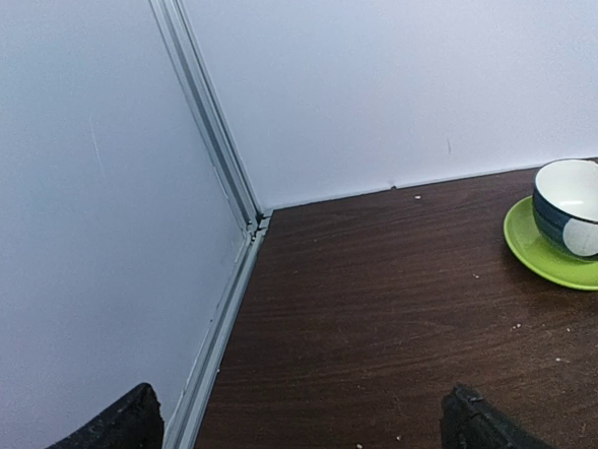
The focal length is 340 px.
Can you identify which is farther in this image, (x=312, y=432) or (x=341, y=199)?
(x=341, y=199)

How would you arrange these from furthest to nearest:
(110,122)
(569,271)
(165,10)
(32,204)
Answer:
(165,10) > (110,122) > (569,271) > (32,204)

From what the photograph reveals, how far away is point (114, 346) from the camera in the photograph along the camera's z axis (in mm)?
233

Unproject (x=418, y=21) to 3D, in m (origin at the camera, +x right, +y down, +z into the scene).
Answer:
(0.151, -0.256, 0.362)

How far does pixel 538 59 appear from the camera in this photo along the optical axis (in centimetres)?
35.1

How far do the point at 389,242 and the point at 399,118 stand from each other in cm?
18.2

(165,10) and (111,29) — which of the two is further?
(165,10)

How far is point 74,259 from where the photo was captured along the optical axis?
217 mm

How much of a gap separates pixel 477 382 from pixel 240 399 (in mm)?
182

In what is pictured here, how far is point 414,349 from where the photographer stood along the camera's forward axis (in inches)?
9.51

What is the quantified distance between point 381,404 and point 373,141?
1.141 ft

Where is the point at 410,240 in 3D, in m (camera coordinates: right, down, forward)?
(0.121, 0.017, 0.356)

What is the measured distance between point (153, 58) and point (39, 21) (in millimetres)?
170

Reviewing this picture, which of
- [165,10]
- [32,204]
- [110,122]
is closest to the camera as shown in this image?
[32,204]

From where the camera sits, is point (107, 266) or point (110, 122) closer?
point (107, 266)

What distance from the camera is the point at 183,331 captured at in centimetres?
32.6

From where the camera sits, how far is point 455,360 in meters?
0.222

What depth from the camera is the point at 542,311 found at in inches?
8.86

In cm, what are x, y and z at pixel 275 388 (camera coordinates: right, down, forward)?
(-1.8, 13.0, 24.9)

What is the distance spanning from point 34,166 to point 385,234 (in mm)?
346

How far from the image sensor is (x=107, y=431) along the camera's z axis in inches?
2.46

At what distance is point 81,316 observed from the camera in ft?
0.691

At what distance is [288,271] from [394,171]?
0.730ft
